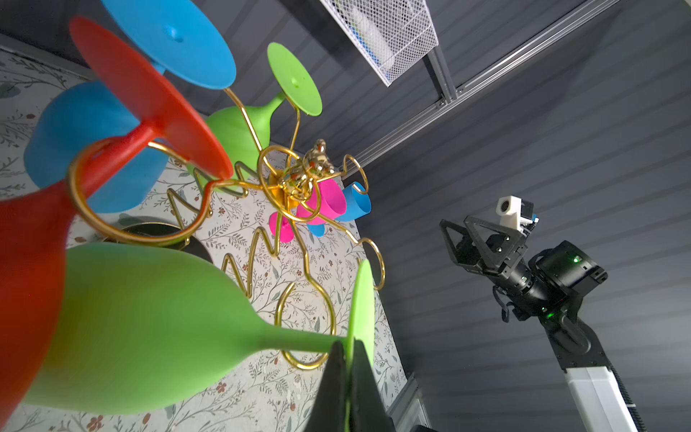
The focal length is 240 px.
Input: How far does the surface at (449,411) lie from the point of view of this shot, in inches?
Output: Roughly 29.3 inches
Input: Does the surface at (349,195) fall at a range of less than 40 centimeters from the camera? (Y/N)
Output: N
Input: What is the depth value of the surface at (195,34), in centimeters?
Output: Roughly 16.2 centimeters
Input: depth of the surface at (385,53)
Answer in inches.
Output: Roughly 16.1 inches
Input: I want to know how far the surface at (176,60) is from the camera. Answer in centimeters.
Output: Roughly 14.1 centimeters
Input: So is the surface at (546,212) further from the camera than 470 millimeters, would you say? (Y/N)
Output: Y
